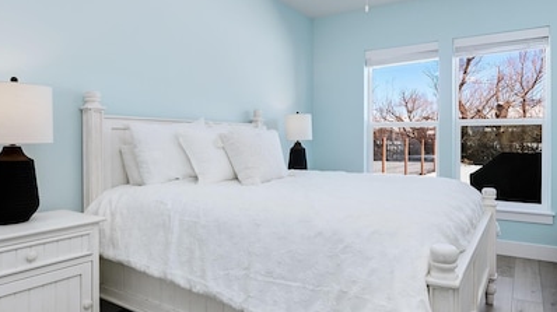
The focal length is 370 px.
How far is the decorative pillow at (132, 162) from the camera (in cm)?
244.9
